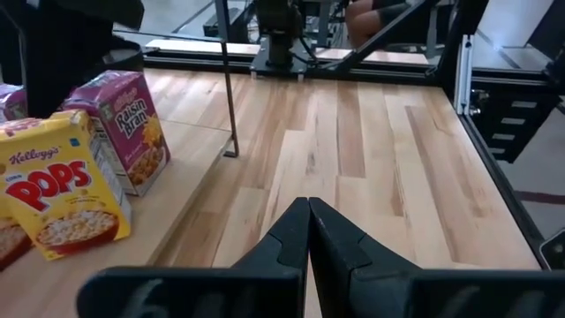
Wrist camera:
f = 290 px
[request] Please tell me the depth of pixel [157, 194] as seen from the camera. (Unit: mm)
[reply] 334 millimetres
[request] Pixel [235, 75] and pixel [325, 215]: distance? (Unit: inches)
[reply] 25.0 inches
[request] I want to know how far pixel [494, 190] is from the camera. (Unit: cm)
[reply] 40.0 centimetres
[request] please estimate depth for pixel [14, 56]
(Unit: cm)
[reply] 22.0 centimetres
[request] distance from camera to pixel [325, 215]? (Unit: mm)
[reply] 88 millimetres
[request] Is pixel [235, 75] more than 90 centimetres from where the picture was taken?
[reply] no
